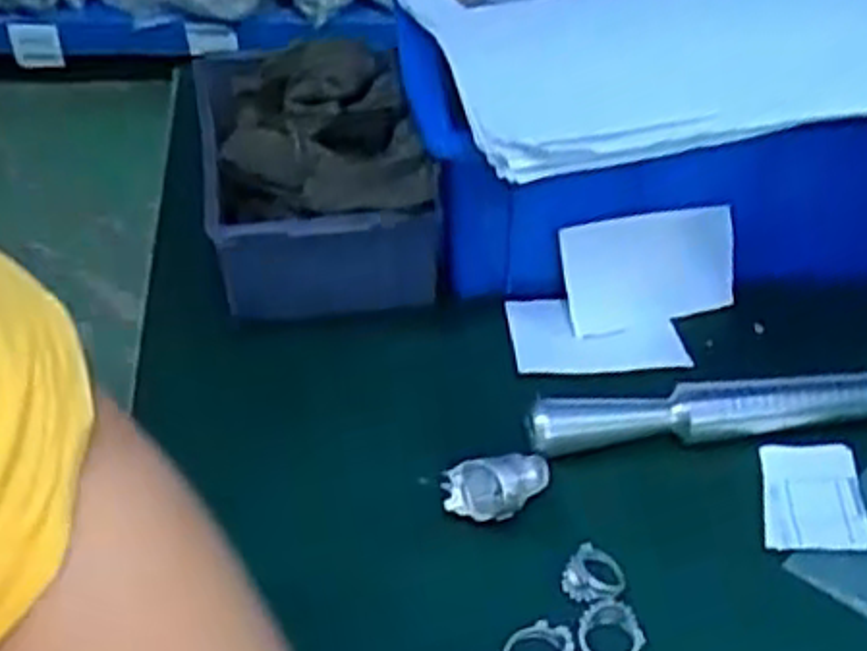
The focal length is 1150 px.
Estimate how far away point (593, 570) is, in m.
0.399
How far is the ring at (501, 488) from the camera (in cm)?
41.7
